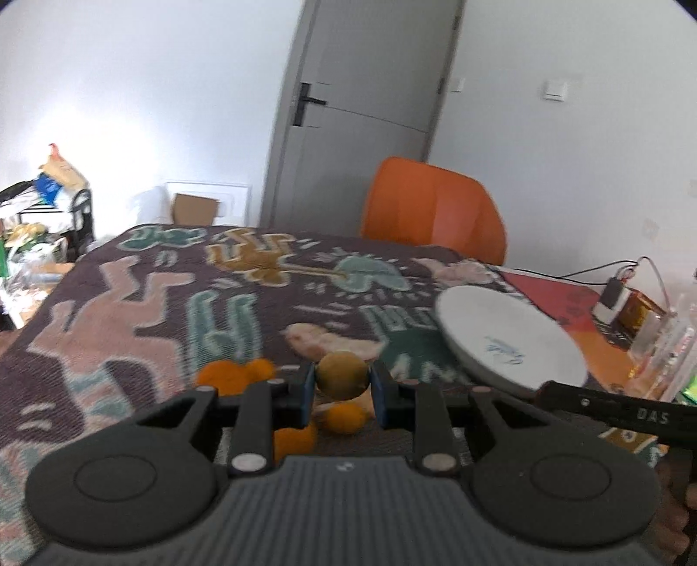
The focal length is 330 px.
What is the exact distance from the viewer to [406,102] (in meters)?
1.552

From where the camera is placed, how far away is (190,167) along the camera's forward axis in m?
1.446

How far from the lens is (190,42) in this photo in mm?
1109

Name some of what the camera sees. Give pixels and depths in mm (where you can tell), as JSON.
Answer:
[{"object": "round brownish-green fruit", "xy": [342, 375], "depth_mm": 132}, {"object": "cluttered rack", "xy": [39, 209]}, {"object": "patterned cloth", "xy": [144, 301], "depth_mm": 292}, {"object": "orange chair", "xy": [431, 207], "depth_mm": 881}]

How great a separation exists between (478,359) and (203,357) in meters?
0.239

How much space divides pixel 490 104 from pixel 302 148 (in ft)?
3.162

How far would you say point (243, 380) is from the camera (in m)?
0.207

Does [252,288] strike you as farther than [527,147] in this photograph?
No

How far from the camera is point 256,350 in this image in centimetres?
27.3

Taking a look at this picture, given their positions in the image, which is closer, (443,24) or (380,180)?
(380,180)

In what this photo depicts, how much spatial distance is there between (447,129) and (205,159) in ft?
4.234

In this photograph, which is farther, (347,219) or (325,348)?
(347,219)

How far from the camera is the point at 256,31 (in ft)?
3.836

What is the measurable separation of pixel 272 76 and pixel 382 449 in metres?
1.660

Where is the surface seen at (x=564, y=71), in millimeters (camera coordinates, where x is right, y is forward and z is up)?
(824, 788, 824)

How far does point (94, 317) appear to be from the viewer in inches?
9.66

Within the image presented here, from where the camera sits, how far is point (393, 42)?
134.5cm

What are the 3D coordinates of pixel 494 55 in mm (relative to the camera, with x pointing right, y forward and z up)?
(719, 1131, 1138)
